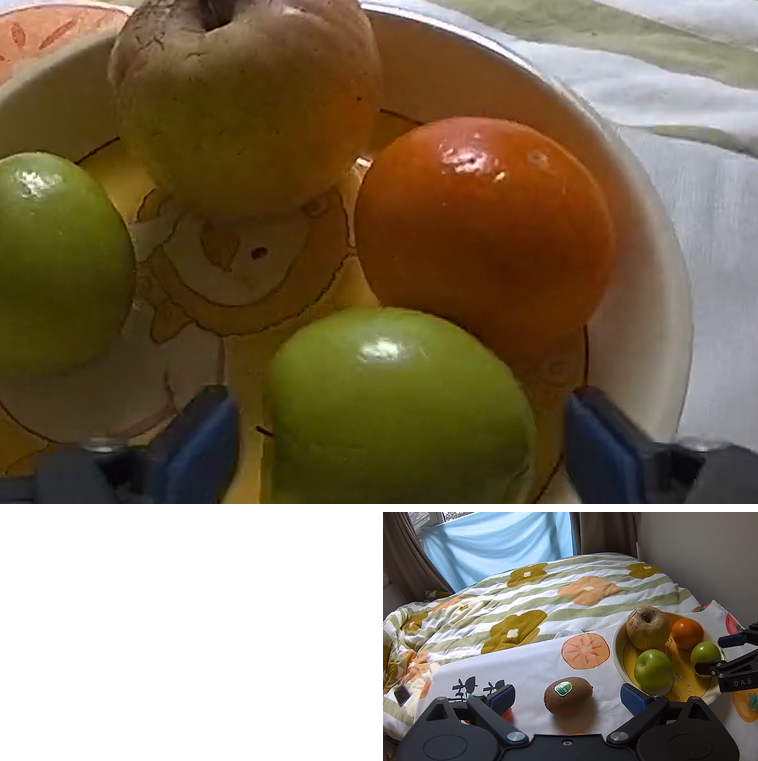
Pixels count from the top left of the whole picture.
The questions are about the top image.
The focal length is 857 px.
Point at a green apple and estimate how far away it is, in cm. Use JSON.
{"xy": [395, 443], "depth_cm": 12.3}
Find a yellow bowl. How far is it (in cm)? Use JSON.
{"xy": [650, 233], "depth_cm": 20.1}
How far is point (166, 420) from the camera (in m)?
0.197
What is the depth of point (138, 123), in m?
0.203
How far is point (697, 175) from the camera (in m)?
0.265
